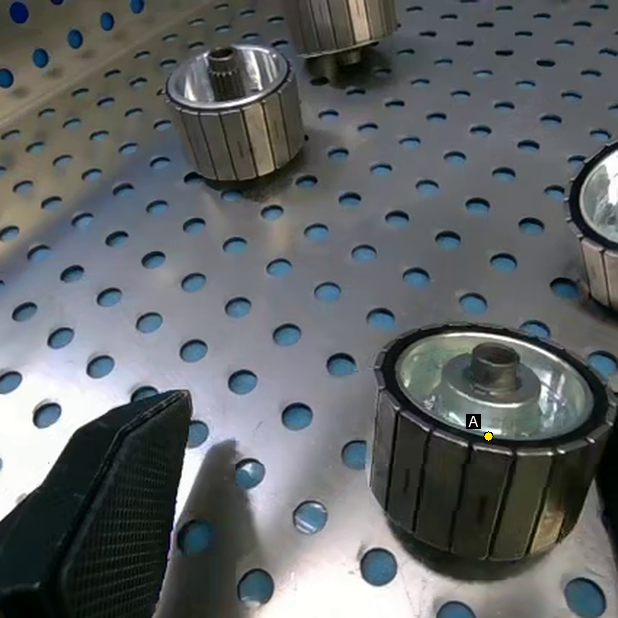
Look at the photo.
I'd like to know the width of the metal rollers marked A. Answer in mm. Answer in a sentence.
It's about 32 mm across.

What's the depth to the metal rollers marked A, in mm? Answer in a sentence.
That's 78 mm.

